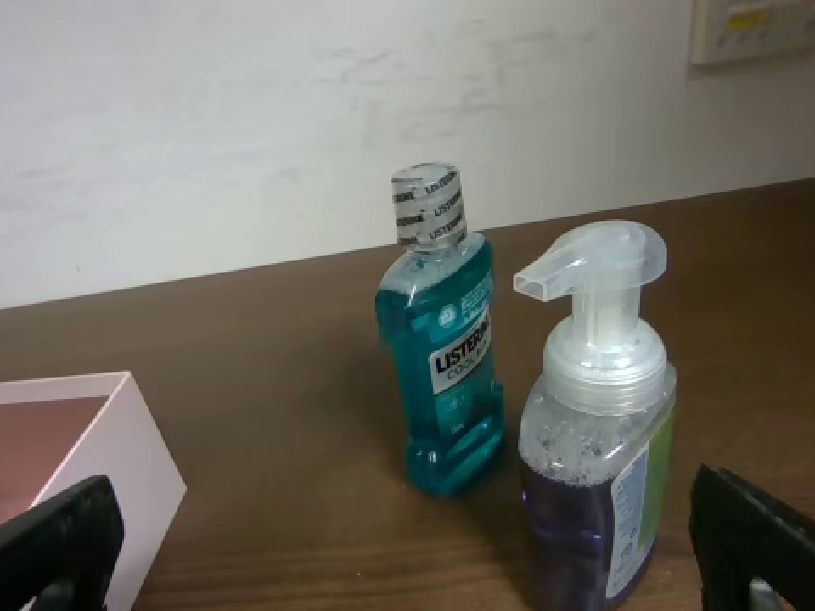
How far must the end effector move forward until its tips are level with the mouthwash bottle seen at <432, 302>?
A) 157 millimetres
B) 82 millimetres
A
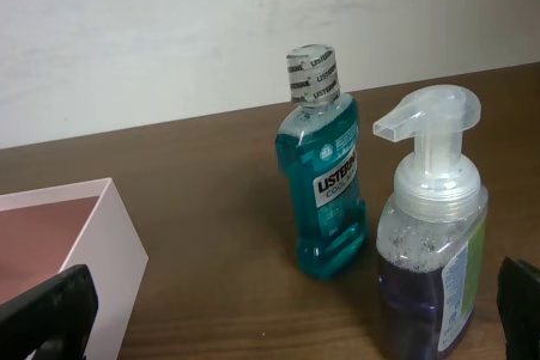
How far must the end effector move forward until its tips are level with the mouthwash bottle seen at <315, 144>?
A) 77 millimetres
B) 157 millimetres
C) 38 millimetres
B
